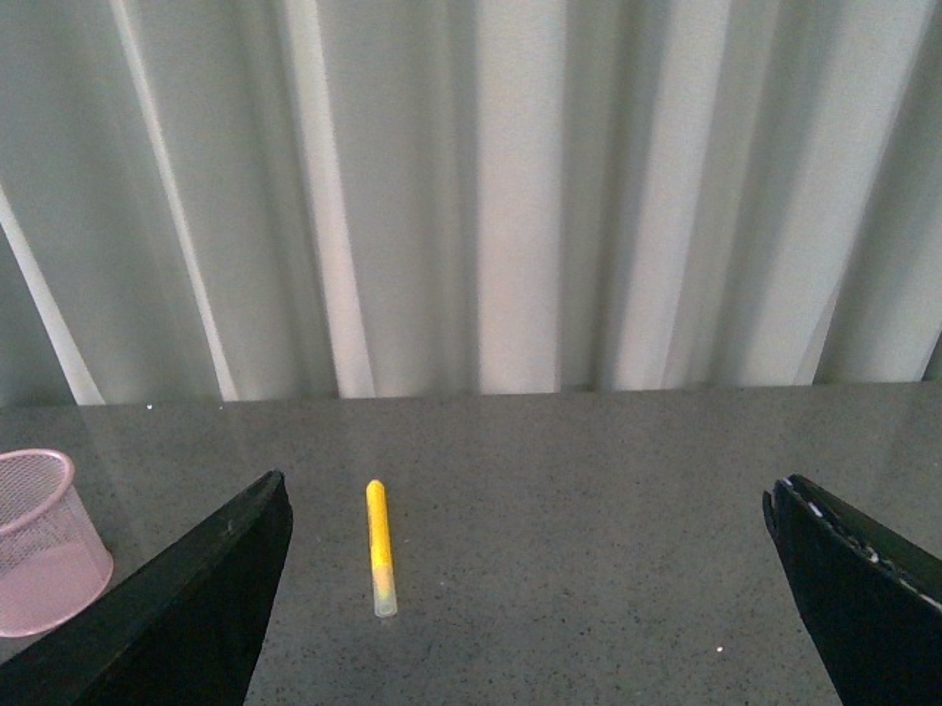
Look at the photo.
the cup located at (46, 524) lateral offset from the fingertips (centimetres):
28.4 to the left
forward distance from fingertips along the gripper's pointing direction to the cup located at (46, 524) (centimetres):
19.5
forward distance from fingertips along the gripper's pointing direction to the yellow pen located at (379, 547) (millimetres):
246
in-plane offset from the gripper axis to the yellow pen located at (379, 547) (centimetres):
8.1 to the left and 28.6 down
